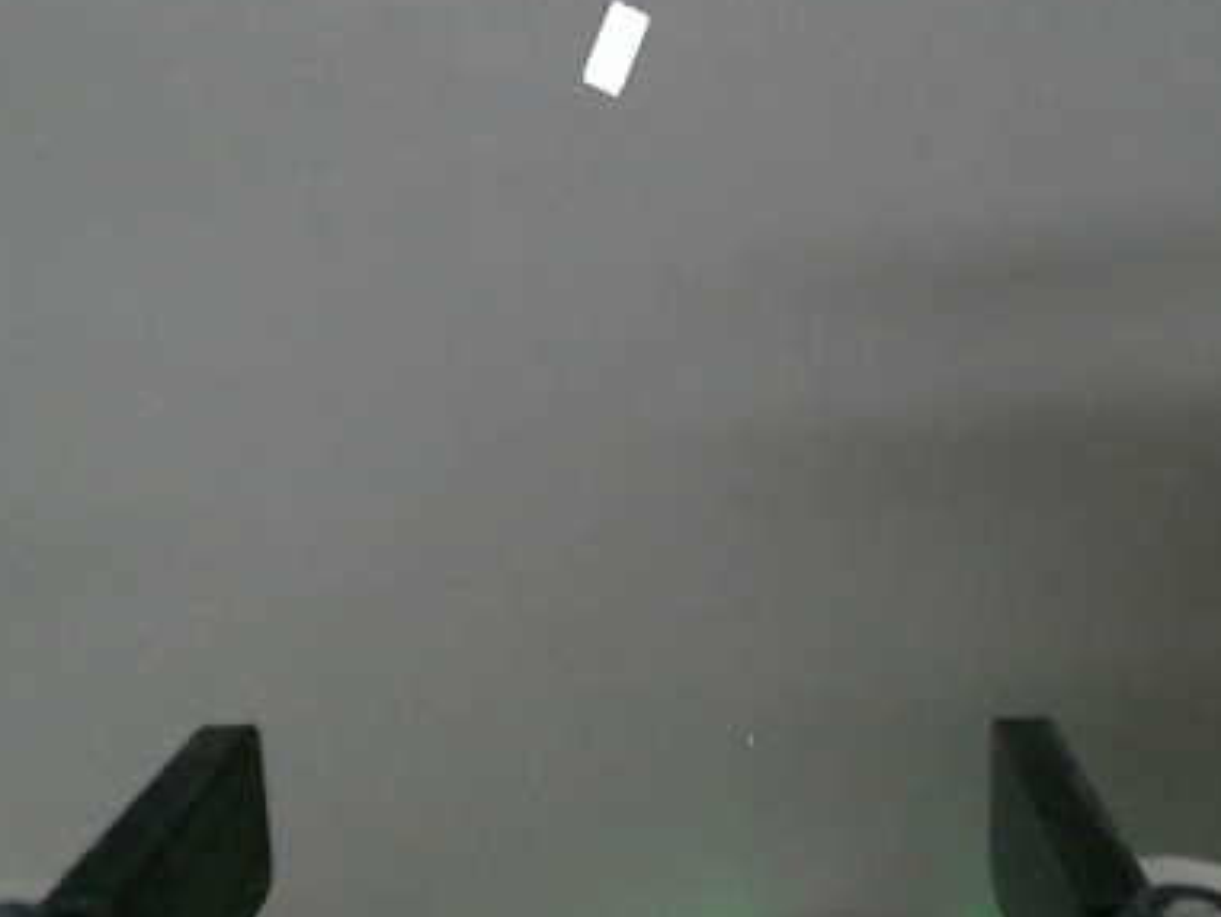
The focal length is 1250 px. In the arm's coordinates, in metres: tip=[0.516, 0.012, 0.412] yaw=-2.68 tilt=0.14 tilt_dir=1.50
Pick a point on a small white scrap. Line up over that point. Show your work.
Small white scrap: at (620, 40)
Going straight down, the gripper lands at: (740, 196)
Gap right in the picture ≈ -0.052 m
Gap up in the picture ≈ 0.067 m
Picture right, in the arm's axes = (cos(yaw), sin(yaw)) = (cos(-2.68), sin(-2.68)) = (-0.895, -0.445)
Picture up, in the arm's axes = (-sin(yaw), cos(yaw)) = (0.445, -0.895)
Move = gap right × picture right + gap up × picture up = -0.052 × (-0.895, -0.445) + 0.067 × (0.445, -0.895) = (0.076, -0.037) m
New position = tip + move = (0.516, 0.012) + (0.076, -0.037) = (0.592, -0.025) m
Distance to move = √(0.076² + (-0.037)²) = 0.085 m
Already lined up (within 0.02 m)? 0.085 ≥ 0.02, so no
